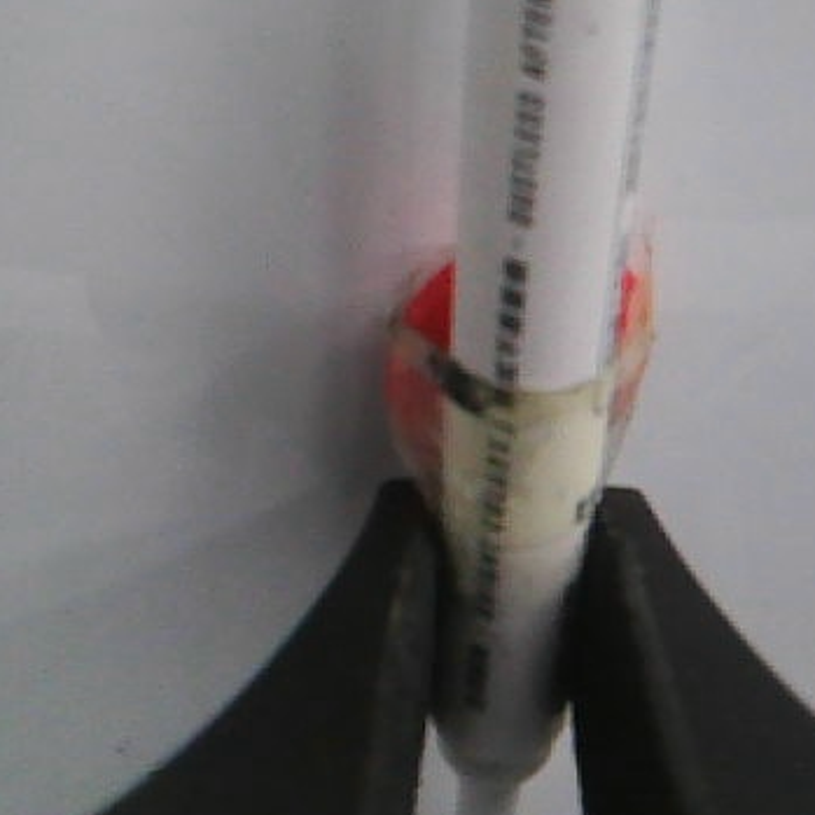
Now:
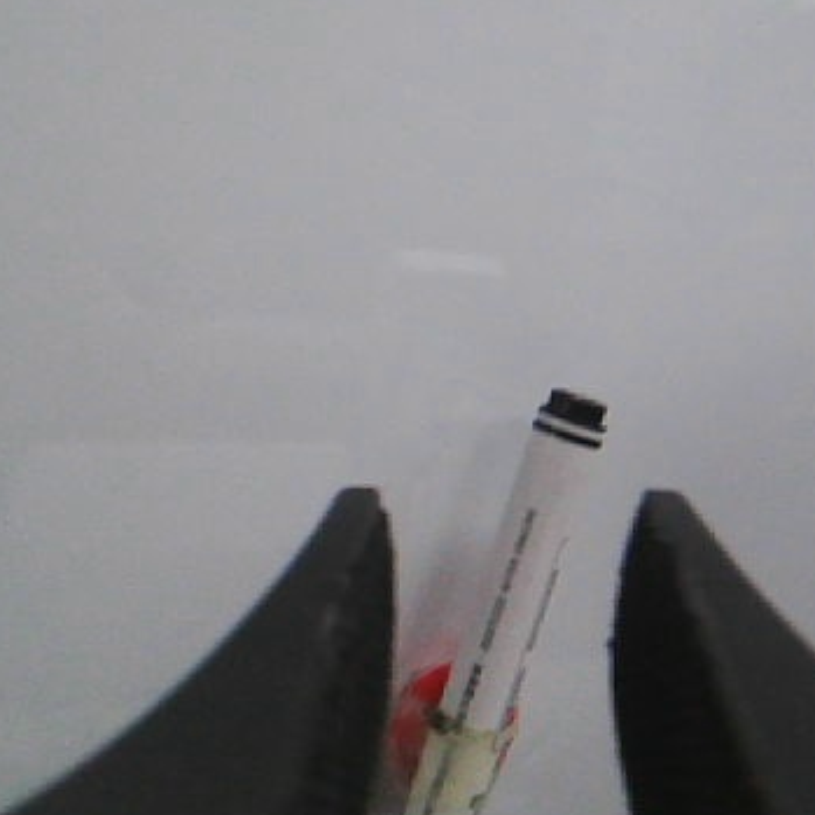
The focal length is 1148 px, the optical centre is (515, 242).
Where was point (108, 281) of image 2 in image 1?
out of view
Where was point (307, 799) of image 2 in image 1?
on the gripper
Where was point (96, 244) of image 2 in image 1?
out of view
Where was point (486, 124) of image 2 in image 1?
out of view
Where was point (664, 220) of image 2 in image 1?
out of view
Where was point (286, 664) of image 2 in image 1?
on the gripper
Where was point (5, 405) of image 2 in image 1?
out of view
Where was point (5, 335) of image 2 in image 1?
out of view
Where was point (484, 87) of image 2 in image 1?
out of view
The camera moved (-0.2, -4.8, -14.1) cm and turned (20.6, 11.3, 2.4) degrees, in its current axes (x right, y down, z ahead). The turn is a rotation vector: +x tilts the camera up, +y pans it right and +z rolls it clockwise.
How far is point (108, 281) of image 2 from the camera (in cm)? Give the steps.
Same point in image 1: out of view, so can't triangulate
Estimated depth ≈ 21.4 cm
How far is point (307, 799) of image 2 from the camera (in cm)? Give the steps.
Same point in image 1: it moves with the camera, so can't triangulate
Estimated depth ≈ 6.6 cm
